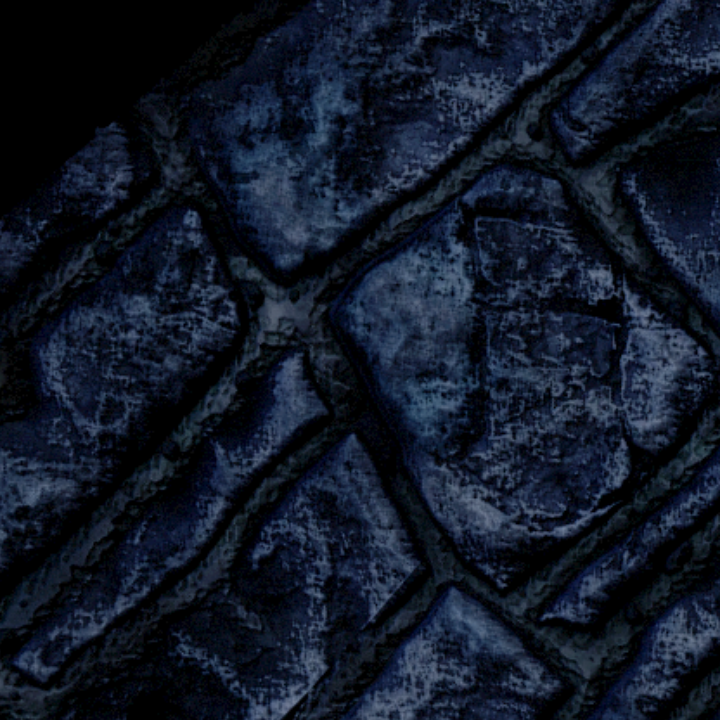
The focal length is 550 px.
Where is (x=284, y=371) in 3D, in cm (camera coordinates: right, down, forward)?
(-17, 2, 124)

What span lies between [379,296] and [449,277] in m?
0.17

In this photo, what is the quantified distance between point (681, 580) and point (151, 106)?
163 centimetres

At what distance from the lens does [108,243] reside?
3.93 ft

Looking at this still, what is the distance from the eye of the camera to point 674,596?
1339mm

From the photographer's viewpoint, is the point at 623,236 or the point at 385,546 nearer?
the point at 385,546

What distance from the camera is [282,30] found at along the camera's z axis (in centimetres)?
128

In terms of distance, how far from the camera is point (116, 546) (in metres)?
1.17

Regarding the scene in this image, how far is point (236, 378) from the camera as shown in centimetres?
122

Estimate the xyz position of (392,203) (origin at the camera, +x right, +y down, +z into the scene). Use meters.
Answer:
(0.07, -0.36, 1.30)

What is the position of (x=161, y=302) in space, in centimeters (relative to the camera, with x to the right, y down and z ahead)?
(-45, -13, 121)

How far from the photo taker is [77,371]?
1173 millimetres

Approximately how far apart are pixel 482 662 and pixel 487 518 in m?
0.32

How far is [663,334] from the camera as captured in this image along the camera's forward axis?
137cm

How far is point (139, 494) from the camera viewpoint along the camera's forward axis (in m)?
1.18

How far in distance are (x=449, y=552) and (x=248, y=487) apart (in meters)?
0.48

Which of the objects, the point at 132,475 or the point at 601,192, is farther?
the point at 601,192

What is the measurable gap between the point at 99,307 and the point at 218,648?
79 cm

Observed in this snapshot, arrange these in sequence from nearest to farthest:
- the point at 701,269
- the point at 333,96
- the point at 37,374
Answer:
the point at 37,374 < the point at 333,96 < the point at 701,269

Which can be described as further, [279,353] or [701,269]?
[701,269]

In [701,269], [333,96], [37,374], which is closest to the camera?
[37,374]

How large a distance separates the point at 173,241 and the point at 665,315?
1163mm

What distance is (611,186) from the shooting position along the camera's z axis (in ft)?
4.51
